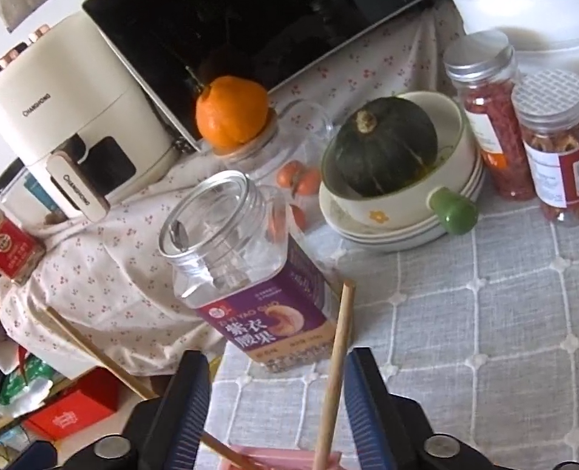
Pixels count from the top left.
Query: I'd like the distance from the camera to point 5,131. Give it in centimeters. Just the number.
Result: 58.7
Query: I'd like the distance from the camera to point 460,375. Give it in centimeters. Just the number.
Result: 30.4
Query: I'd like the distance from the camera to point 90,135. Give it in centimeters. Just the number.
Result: 59.6
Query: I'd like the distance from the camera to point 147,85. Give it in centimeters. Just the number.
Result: 52.2
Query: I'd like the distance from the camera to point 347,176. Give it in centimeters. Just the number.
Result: 40.4
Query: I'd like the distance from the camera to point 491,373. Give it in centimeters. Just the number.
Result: 29.1
